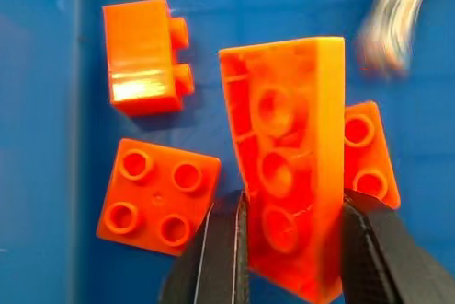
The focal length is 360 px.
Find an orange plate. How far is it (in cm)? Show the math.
Location: (160, 192)
Opposite edges: (147, 248), (170, 148)
Size in pixels = sqrt((170 - 147)^2 + (248 - 148)^2) = 103 px
Actual size ≈ 3.0 cm
Depth = focal length * actual size / size in pixels = 360 * 3.0 / 103 = 10.5 cm
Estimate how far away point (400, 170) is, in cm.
11.8
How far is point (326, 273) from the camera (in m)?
0.086
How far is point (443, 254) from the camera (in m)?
0.117
